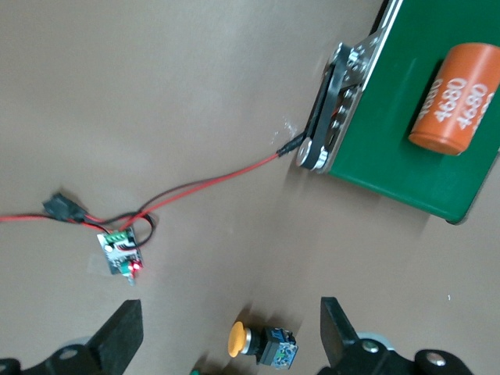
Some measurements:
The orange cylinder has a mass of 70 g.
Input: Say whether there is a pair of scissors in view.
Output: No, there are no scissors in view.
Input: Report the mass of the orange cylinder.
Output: The orange cylinder has a mass of 70 g.
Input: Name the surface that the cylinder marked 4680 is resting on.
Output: the green board
Input: On the wrist camera, does the arm need to shift up or down to be pointed dead at the yellow button at (262, 344)? Return JSON.
Output: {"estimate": "down"}
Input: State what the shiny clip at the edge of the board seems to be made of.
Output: shiny metal
Input: Could you work out how far sideways the hand has to go to line up with the yellow button at (262, 344)? Use inches. Return JSON. Positive means right.
Output: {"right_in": 0.8}
Input: Give me the depth of the yellow button at (262, 344). Use inches. Return JSON.
Output: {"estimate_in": 14.0}
